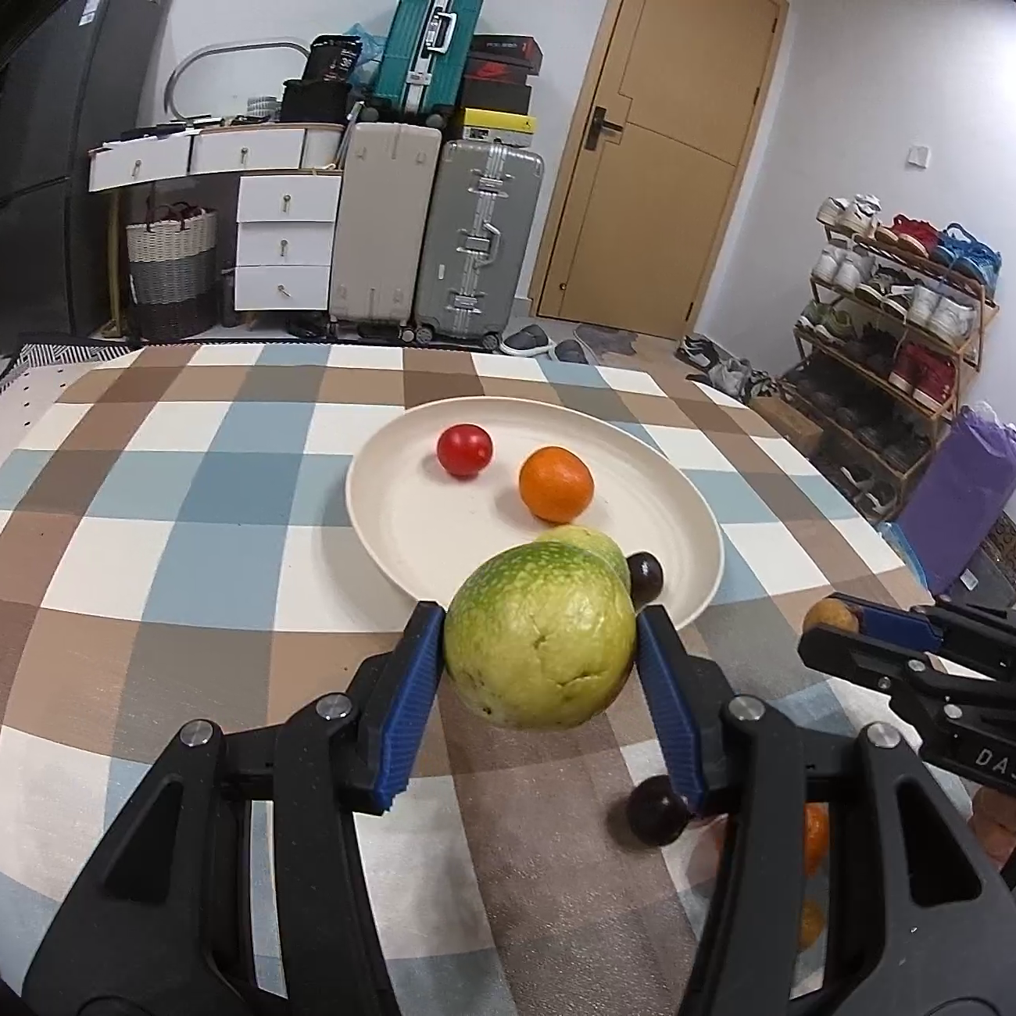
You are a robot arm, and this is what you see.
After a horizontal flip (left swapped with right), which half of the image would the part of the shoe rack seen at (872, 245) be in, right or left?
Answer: left
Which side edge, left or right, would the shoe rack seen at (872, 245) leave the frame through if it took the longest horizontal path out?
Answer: left
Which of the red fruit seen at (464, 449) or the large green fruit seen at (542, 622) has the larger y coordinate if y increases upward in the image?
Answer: the red fruit
